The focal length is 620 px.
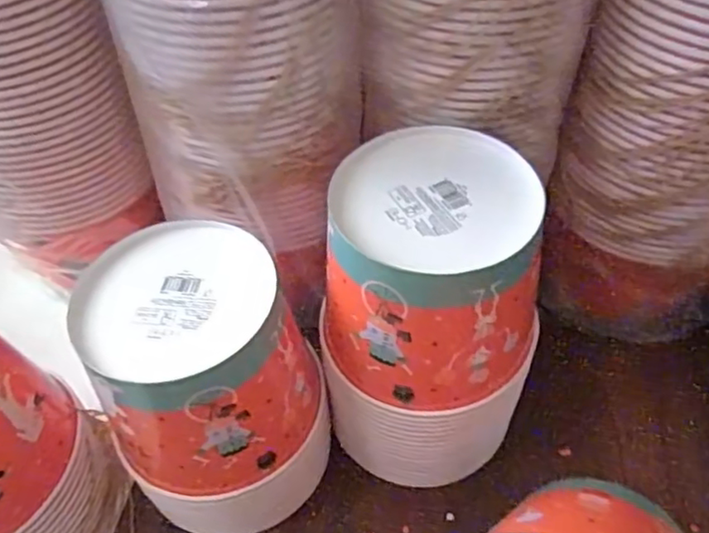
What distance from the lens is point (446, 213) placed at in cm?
38.2

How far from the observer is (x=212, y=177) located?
0.457 m

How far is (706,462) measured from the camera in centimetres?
53.8

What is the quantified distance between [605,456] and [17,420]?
1.518 feet

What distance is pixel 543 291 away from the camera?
0.556 meters

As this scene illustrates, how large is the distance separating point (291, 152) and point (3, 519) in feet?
1.047

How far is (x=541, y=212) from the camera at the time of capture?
361 millimetres

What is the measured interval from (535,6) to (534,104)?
73 mm

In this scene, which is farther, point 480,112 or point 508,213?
point 480,112

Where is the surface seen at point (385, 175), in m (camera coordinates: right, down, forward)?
(0.020, -0.059, 0.403)

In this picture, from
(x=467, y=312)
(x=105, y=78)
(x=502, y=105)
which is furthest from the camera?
(x=105, y=78)

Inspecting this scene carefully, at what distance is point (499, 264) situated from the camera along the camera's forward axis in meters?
0.346

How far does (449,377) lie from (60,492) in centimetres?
31.3

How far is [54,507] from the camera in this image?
0.472 m

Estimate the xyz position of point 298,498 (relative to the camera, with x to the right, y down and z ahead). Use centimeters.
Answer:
(-4.6, 19.1, 51.2)

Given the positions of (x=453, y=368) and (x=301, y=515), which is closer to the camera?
(x=453, y=368)

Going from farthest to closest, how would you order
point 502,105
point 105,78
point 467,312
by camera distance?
point 105,78 → point 502,105 → point 467,312

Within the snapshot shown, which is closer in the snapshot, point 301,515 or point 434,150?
point 434,150

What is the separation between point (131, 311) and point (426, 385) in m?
0.195

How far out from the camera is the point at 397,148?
1.358 feet

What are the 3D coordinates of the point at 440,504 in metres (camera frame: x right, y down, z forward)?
(0.071, 0.196, 0.512)

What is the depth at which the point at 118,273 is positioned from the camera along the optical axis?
41.6 centimetres

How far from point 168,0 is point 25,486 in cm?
33.3
